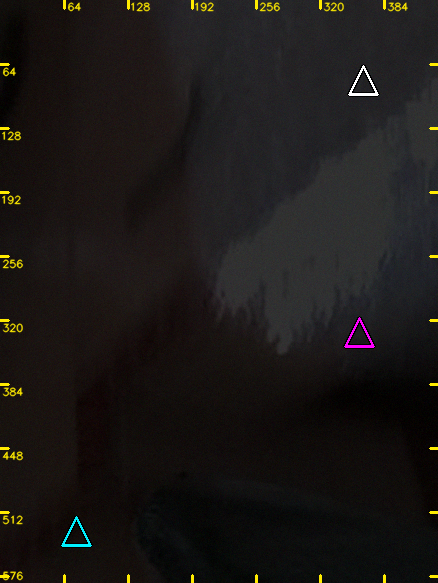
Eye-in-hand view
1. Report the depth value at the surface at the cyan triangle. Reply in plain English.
The surface at the cyan triangle sits about 338 millimeters away.
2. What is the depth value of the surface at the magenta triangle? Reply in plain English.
Depth: 280 millimeters.
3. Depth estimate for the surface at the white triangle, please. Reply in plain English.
240 millimeters, roughly.
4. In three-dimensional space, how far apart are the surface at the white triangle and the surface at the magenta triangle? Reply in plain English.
About 79 millimeters, straight-line.
